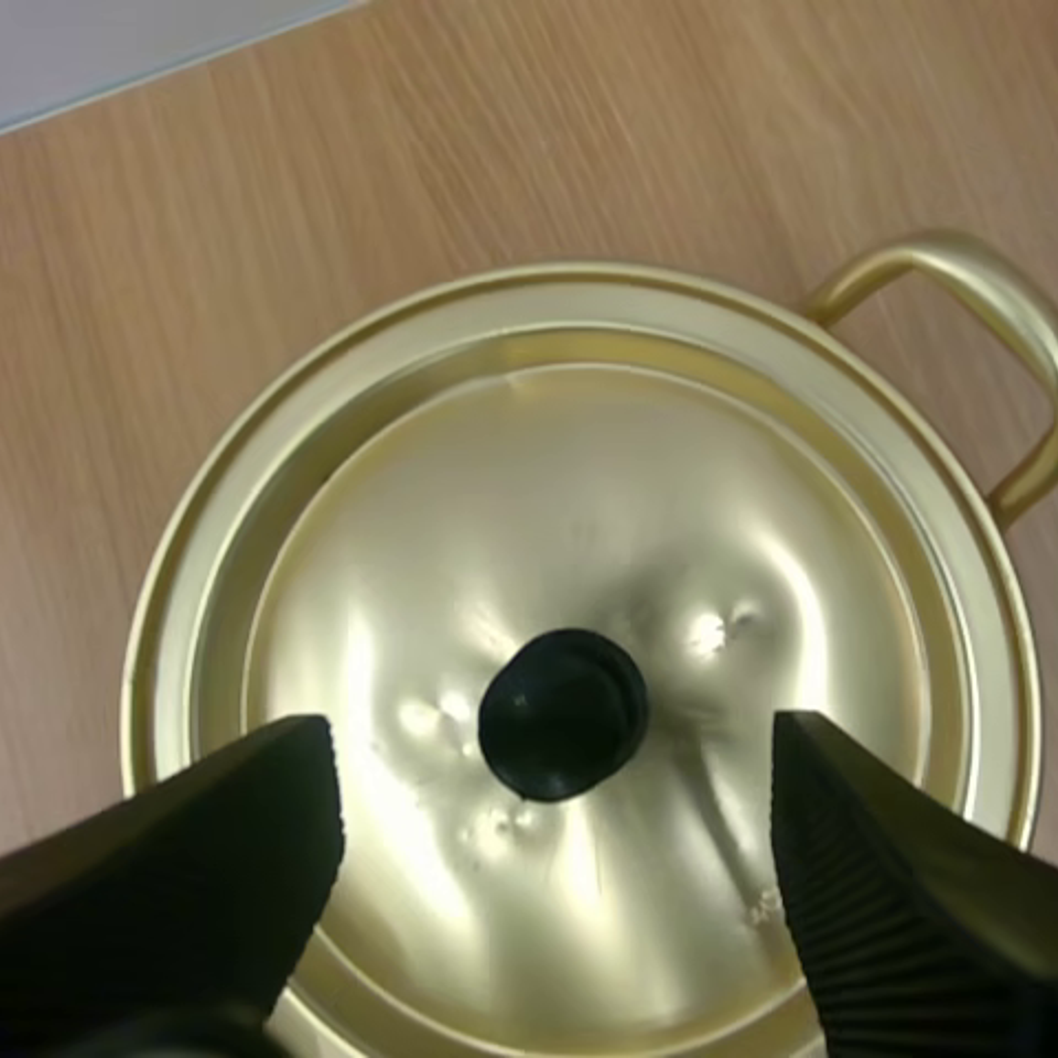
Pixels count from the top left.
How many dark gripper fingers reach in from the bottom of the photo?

Two fingers

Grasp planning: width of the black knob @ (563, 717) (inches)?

The black knob @ (563, 717): about 1.2 in.

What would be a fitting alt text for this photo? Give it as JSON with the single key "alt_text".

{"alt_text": "A shiny gold-coloured pot with its cover on, seen from above between two dark gripper fingers"}

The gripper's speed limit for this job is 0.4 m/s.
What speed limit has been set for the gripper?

The gripper's speed limit is 0.4 m/s.

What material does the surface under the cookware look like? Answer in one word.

Wood

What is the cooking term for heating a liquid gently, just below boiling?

Simmering

